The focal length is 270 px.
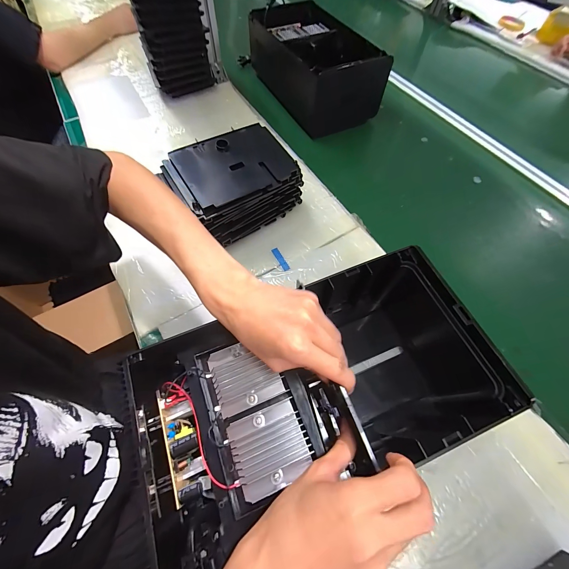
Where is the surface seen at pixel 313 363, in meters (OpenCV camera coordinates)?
(0.023, 0.062, 0.216)

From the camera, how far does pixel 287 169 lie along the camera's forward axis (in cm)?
42.0

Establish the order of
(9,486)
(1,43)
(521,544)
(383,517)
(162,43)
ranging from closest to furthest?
(383,517) → (9,486) → (521,544) → (162,43) → (1,43)

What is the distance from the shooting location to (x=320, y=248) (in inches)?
19.25

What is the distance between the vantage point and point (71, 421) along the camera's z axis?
244 mm

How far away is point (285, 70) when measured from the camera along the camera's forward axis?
0.70 m

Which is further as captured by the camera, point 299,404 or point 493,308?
point 493,308

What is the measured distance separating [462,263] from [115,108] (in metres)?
1.00

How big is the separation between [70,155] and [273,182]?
0.24m

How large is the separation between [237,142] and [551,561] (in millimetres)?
655

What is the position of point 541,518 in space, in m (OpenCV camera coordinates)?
(0.293, 0.267, 0.317)

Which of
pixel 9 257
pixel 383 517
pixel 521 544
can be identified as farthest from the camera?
pixel 521 544

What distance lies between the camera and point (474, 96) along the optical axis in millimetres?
1022

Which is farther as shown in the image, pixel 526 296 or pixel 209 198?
pixel 526 296

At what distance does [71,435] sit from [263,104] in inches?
33.43

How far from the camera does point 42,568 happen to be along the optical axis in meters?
0.23

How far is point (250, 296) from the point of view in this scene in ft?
0.81

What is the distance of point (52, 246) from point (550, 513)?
1.992 ft

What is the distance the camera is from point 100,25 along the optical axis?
34.09 inches

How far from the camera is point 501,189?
0.58 meters

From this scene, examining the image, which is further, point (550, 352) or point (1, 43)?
point (1, 43)

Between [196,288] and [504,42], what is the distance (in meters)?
1.30

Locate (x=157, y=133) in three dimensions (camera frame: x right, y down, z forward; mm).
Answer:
(-314, -374, 661)
